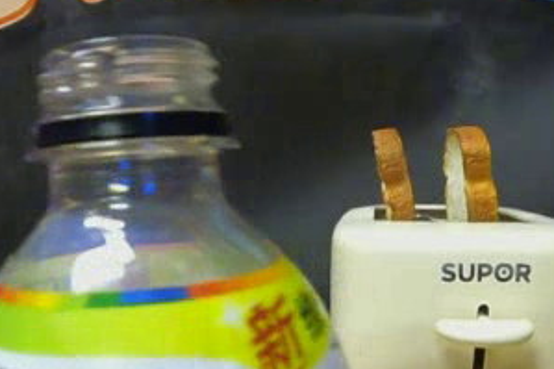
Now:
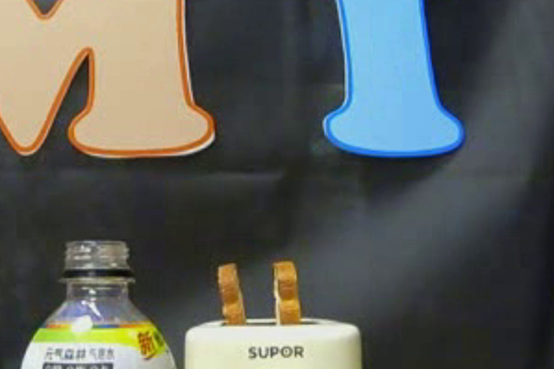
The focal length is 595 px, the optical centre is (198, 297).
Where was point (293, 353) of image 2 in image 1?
[513, 274]
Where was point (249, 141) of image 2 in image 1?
out of view
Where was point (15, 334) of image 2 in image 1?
hidden
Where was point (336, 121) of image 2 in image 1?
out of view
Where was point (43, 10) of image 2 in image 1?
out of view
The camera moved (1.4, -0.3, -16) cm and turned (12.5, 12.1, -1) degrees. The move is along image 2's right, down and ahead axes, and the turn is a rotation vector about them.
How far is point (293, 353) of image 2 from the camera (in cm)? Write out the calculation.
Match in image 1: (513, 274)
Lens distortion: too large to triangulate
Estimated depth ≈ 39.3 cm
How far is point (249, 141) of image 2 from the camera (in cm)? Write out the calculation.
Match in image 1: out of view, so can't triangulate
Estimated depth ≈ 65.5 cm
